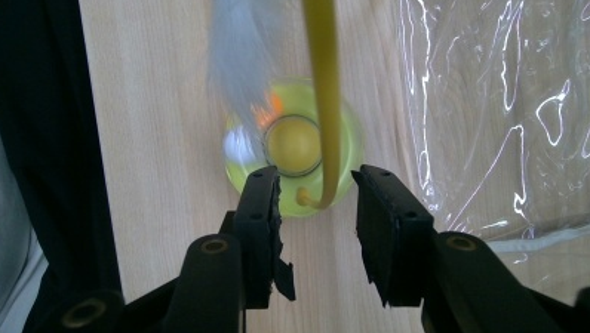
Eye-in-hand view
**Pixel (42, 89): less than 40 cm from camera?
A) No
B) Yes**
B

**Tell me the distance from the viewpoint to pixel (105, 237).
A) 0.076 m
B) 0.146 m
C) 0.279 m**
C

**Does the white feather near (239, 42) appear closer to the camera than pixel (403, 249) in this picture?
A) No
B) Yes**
A

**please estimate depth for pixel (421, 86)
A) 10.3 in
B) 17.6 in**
A

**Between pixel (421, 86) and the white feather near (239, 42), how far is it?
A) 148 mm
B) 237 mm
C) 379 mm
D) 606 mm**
A

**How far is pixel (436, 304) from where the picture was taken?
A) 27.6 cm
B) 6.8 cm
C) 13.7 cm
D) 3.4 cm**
B

